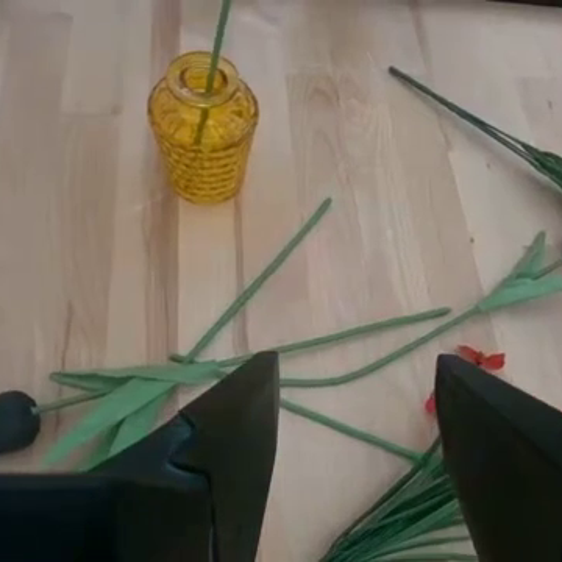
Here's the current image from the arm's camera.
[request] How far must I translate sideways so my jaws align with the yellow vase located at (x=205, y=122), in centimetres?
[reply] left: 8.0cm
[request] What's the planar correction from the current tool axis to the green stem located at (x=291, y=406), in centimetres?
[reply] left: 2.6cm and down: 13.9cm
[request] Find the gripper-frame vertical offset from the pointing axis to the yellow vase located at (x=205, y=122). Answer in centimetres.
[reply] up: 3.9cm
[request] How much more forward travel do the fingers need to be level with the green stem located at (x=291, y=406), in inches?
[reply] 7.4in
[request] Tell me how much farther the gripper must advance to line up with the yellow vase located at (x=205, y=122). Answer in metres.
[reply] 0.237m
